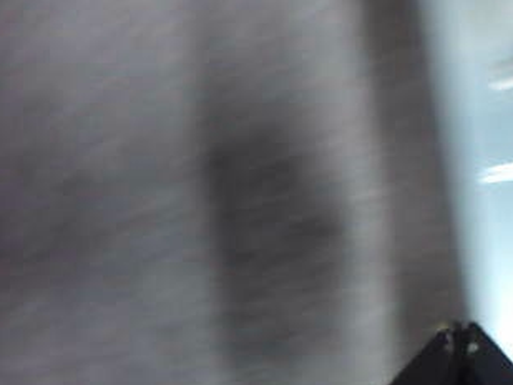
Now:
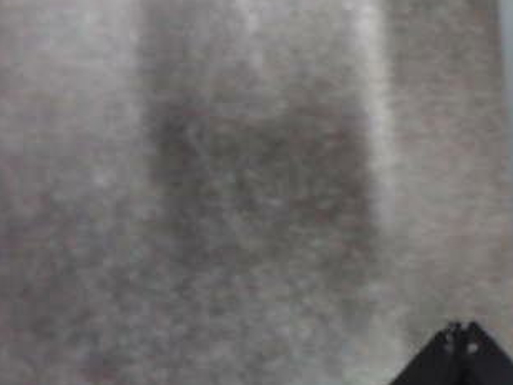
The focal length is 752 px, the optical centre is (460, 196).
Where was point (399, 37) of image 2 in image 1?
[379, 101]
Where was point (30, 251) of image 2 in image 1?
[112, 248]
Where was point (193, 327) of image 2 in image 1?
[225, 311]
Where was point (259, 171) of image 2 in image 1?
[274, 197]
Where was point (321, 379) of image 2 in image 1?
[322, 359]
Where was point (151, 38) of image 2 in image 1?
[198, 102]
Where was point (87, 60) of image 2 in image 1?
[154, 116]
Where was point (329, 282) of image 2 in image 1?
[328, 284]
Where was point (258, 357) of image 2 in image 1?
[273, 338]
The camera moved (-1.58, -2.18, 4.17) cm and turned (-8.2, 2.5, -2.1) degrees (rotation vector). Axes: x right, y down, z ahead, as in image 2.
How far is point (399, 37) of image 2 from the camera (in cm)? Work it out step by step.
Same point in image 1: (379, 101)
Lens distortion: small
Corrected for the turn = (379, 101) rotated by (8.2, -2.5, 2.1) degrees = (348, -16)
Parallax in y = -16 - 37 = -53 px
Pixels from centre = -16 - 196 = -212 px
Depth = (focal length × move down - pixels from centre × move ahead) / parallax = (752 × (-2.18) - (-212) × 4.17) / (-53) = (-1639.36 - (-884.04)) / (-53) = -755.32 / (-53) = 14.3 cm
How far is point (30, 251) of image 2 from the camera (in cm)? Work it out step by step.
Same point in image 1: (112, 248)
Lens distortion: small
Corrected for the turn = (112, 248) rotated by (8.2, -2.5, 2.1) degrees = (71, 126)
Parallax in y = 126 - 251 = -125 px
Pixels from centre = 126 - 196 = -70 px
Depth = (focal length × move down - pixels from centre × move ahead) / parallax = (752 × (-2.18) - (-70) × 4.17) / (-125) = (-1639.36 - (-291.9)) / (-125) = -1347.46 / (-125) = 10.8 cm
